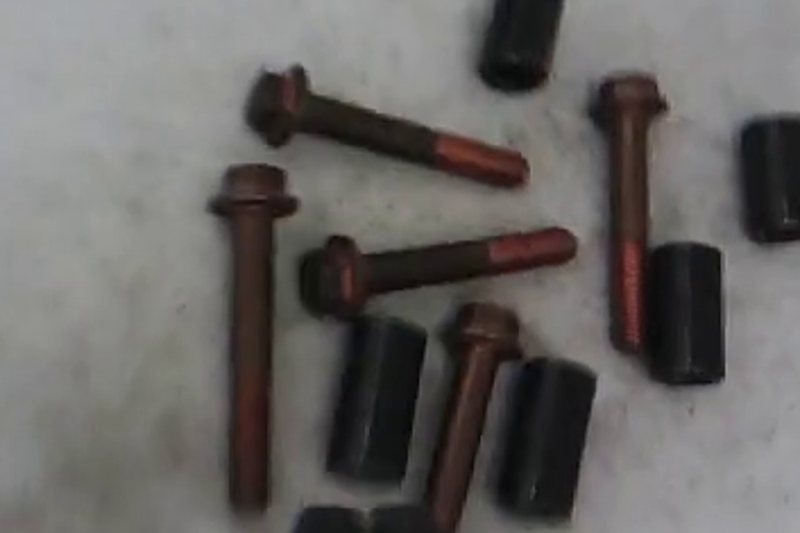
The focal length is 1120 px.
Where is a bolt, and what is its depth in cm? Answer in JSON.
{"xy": [465, 420], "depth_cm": 24.2}
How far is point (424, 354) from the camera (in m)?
0.250
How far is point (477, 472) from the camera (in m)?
0.251
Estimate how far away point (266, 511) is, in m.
0.231
